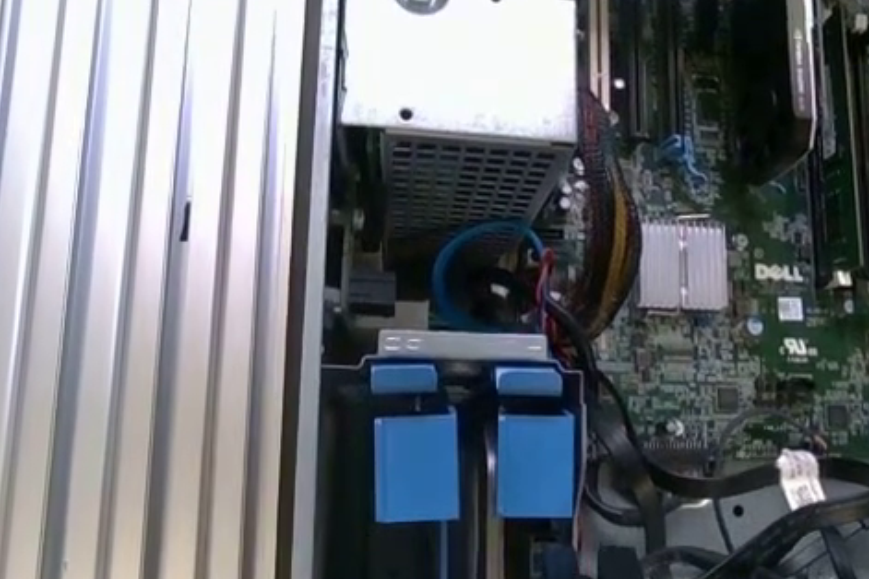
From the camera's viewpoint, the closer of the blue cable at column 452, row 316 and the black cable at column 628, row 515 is the blue cable.
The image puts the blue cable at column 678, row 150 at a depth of 34.7 cm.
